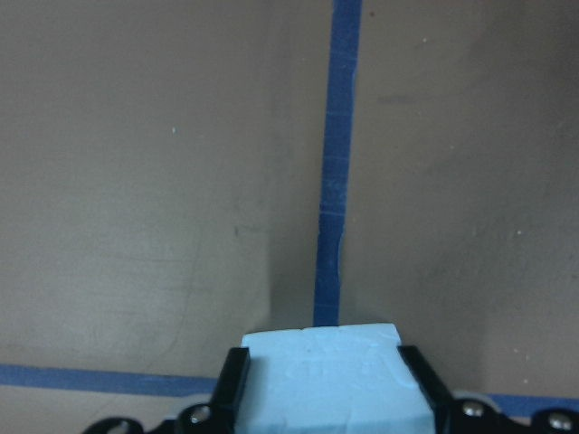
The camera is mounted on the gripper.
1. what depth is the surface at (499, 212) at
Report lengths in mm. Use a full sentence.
The camera's distance to the surface at (499, 212) comes out to 160 millimetres.
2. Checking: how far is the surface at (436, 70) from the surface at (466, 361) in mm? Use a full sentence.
The direct distance between the surface at (436, 70) and the surface at (466, 361) works out to 115 millimetres.
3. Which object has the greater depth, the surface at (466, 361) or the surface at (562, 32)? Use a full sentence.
From the camera's viewpoint, the farther of the surface at (466, 361) and the surface at (562, 32) is the surface at (466, 361).
